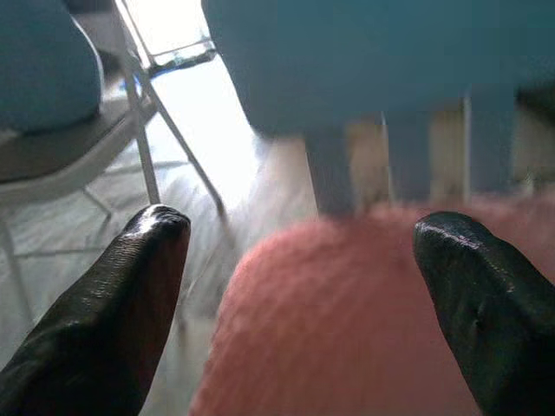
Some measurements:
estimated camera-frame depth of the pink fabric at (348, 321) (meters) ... 0.30
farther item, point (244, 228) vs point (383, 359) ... point (244, 228)
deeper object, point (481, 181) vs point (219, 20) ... point (481, 181)
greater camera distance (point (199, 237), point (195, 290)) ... point (199, 237)
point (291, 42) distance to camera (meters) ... 0.33
